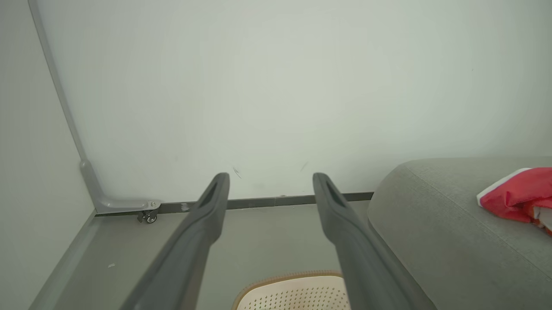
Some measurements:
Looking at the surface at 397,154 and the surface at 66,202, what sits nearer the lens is the surface at 66,202.
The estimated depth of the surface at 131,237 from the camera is 72.5 centimetres.
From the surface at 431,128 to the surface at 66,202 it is 135.7 centimetres.
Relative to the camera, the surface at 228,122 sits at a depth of 72.6 centimetres.
